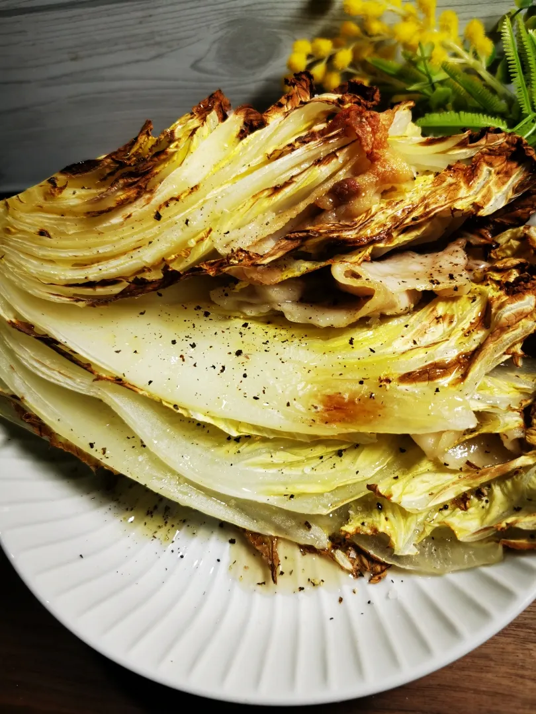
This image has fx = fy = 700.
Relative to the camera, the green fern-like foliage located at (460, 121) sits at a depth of 15.5 in.
